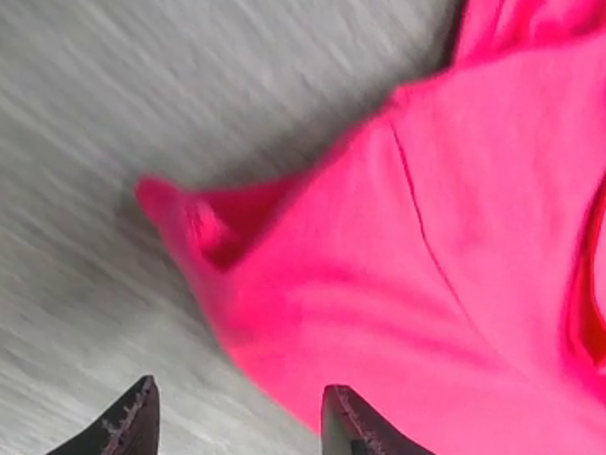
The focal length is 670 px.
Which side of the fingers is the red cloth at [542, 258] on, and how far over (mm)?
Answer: 109mm to the right.
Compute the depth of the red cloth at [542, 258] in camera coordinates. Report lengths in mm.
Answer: 247mm.
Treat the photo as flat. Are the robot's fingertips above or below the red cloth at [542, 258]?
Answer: Below.
